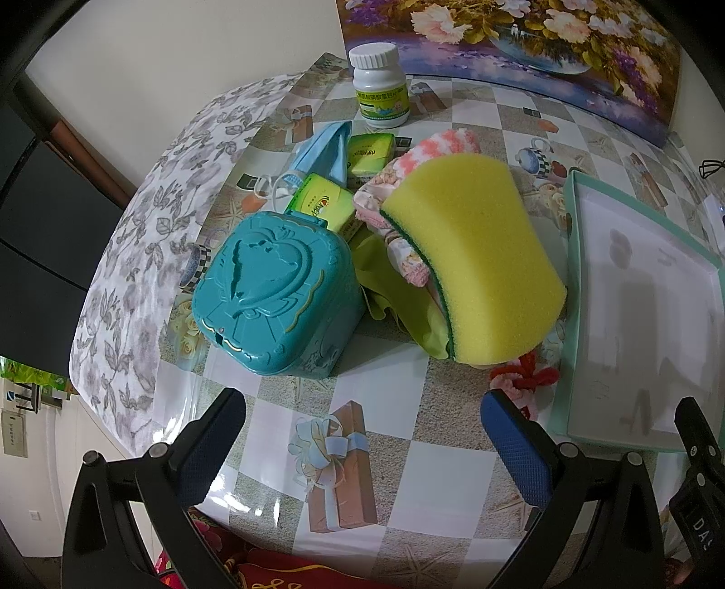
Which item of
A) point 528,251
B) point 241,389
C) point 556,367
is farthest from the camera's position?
point 241,389

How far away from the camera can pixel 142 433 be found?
0.705ft

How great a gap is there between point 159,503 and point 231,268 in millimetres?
119

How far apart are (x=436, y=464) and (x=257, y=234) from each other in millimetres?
183

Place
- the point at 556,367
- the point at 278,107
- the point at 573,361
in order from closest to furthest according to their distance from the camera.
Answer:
the point at 573,361 < the point at 556,367 < the point at 278,107

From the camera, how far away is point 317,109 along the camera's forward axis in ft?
1.052

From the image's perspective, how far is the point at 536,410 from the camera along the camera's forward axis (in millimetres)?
145

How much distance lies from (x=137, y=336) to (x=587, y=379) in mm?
457

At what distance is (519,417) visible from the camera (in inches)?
3.17

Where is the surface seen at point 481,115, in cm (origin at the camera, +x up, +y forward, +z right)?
(24.7, 26.3, 15.2)

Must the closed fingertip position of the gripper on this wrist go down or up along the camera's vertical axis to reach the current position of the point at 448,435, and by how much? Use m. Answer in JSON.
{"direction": "down", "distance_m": 0.050}

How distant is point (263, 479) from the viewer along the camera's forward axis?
0.180 m

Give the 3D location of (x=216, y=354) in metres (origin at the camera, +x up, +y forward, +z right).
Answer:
(-0.038, 0.225, -0.130)

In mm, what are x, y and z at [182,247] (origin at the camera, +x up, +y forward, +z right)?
(78, 282, -217)

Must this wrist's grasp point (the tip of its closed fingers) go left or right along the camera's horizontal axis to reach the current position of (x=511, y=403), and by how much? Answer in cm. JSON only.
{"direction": "right", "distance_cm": 5.7}

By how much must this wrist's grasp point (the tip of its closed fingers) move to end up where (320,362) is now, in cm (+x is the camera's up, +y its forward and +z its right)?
(0.4, 3.6, -2.5)

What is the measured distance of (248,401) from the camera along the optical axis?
0.206 metres

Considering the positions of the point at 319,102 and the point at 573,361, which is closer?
the point at 573,361

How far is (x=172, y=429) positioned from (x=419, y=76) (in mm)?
575

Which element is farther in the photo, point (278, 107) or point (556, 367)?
point (278, 107)

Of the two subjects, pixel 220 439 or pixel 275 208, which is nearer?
pixel 220 439

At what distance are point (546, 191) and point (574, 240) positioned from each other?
0.076 meters

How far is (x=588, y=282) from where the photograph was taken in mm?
177

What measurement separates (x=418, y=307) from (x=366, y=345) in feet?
0.155

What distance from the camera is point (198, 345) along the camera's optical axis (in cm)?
23.0

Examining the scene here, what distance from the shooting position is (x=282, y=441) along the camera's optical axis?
0.623ft

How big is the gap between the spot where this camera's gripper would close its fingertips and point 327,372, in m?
0.067
